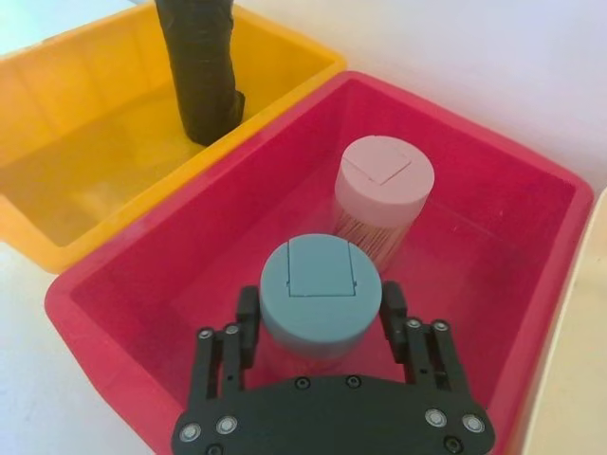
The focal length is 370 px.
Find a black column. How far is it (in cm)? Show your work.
Location: (202, 66)
Edges: (171, 74), (233, 66)
Span in the image = √((233 − 171)² + (74 − 66)²) = 63 px
Real span ≈ 4.3 cm
Depth = focal length × real span / span in the image = 370 × 4.3 / 63 = 25.3 cm
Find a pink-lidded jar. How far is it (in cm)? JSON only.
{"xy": [384, 185], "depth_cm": 18.3}
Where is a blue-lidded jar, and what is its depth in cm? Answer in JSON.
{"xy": [320, 295], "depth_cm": 15.4}
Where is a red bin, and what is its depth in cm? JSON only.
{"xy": [113, 285], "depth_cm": 17.4}
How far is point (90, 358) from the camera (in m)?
0.140
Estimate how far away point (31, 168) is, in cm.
28.4
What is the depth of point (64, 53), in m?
0.272
